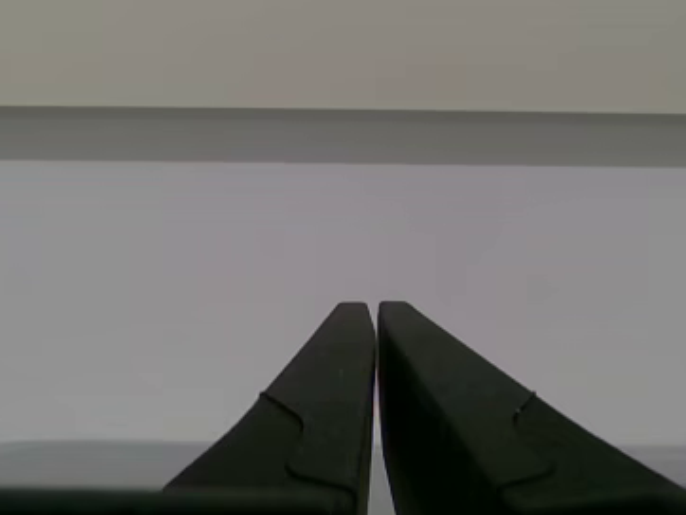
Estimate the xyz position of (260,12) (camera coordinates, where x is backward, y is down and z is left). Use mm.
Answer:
(-445, -150, 51)

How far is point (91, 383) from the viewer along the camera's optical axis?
59.9 centimetres

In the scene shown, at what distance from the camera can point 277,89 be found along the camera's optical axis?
1.532ft

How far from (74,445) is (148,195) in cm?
23.6

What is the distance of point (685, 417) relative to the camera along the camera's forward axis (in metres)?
0.66

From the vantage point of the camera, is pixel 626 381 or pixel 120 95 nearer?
pixel 120 95

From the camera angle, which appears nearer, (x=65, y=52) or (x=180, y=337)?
(x=65, y=52)

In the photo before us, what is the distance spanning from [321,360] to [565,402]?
0.60 metres

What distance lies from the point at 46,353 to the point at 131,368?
0.07 meters

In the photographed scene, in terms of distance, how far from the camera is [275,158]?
53.3 cm

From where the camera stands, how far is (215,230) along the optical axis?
55.3 cm

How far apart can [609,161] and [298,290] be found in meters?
0.25

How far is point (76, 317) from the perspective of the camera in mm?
574

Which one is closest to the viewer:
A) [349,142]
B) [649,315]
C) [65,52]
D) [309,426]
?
[309,426]

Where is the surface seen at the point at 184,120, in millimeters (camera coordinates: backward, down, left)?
(-515, -97, 112)

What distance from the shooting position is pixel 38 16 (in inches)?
17.06

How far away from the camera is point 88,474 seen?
595mm

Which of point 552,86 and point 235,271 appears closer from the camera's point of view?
point 552,86

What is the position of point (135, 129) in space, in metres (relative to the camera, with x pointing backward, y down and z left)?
(-0.515, -0.091, 0.147)

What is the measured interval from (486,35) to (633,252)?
227 mm

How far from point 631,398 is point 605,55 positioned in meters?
0.31

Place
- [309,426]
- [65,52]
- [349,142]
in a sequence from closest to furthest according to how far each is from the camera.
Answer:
[309,426] → [65,52] → [349,142]

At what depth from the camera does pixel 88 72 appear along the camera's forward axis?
0.45 m
